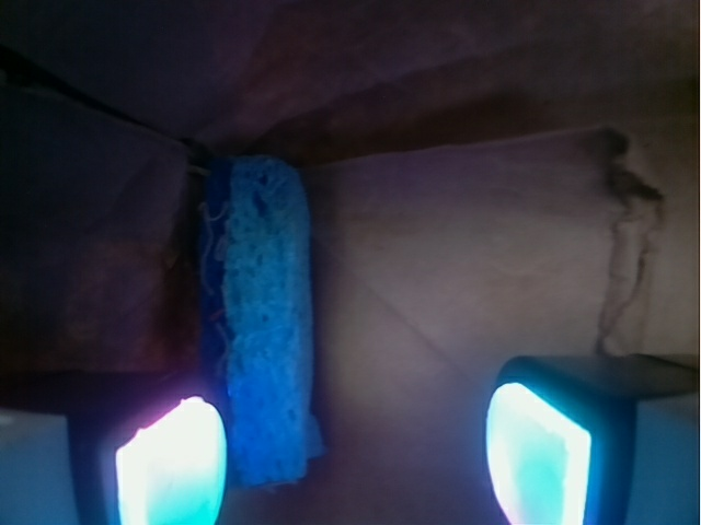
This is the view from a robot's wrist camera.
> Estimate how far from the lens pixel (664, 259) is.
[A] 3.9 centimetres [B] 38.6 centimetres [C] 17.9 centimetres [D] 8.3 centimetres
[D]
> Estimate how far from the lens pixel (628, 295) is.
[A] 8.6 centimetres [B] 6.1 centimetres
[A]
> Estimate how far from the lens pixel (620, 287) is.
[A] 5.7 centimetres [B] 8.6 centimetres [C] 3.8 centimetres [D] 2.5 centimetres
[B]
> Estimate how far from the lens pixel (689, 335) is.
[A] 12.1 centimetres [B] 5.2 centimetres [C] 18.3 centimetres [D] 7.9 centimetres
[D]
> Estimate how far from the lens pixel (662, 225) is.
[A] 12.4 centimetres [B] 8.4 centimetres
[B]
